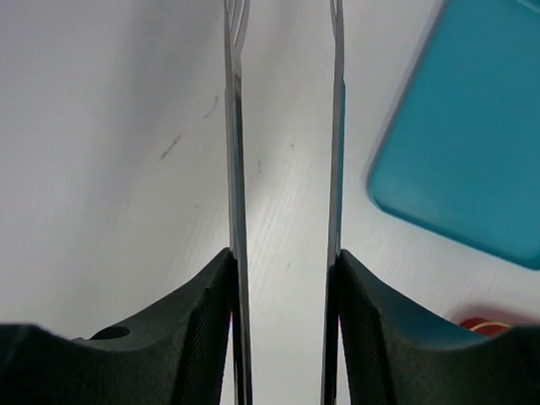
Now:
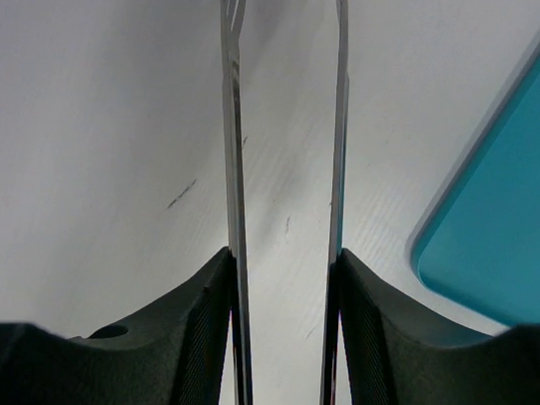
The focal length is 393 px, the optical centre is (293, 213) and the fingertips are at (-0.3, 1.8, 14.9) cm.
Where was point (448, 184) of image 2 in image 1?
[388, 122]
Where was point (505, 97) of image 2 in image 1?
[423, 45]
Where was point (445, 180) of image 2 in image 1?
[385, 119]
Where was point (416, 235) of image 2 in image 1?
[368, 168]
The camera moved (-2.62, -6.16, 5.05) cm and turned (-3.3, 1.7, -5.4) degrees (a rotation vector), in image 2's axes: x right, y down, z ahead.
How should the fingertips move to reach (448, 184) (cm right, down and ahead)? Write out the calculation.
Same point in image 1: (388, 122)
Lens distortion: small
Corrected for the turn = (388, 122) rotated by (3.3, -1.7, 5.4) degrees = (386, 108)
Parallax in y = 108 − 184 = -76 px
Pixels from centre = 108 − 213 = -105 px
Depth = (focal length × move down − pixels from centre × move ahead) ÷ parallax = (393 × (-6.16) − (-105) × 5.05) ÷ (-76) = (-2420.88 − (-530.25)) ÷ (-76) = -1890.63 ÷ (-76) = 24.9 cm
Right of the camera = (x − centre x) × depth ÷ focal length = (448 − 293) × 24.9 ÷ 393 = 9.8 cm
Down from the camera = (y − centre y) × depth ÷ focal length = (184 − 213) × 24.9 ÷ 393 = -1.8 cm
Offset = (right, down, depth) − fingertips = (9.8, -1.8, 24.9) − (-0.3, 1.8, 14.9) = (10.1, -3.6, 10.0) cm
Is that point where the fingertips would close? no
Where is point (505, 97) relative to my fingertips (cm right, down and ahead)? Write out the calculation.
Same point in image 1: (423, 45)
Lens distortion: small
Corrected for the turn = (423, 45) rotated by (3.3, -1.7, 5.4) degrees = (430, 32)
Parallax in x = 430 − 505 = -75 px
Pixels from centre = 430 − 293 = 137 px
Depth = (focal length × move right − pixels from centre × move ahead) ÷ parallax = (393 × (-2.62) − 137 × 5.05) ÷ (-75) = (-1029.66 − 691.85) ÷ (-75) = -1721.51 ÷ (-75) = 23.0 cm
Right of the camera ≈ 12.6 cm
Down from the camera ≈ -6.9 cm
Offset = (right, down, depth) − fingertips = (12.6, -6.9, 23.0) − (-0.3, 1.8, 14.9) = (12.9, -8.7, 8.1) cm
Is that point where the fingertips would close? no
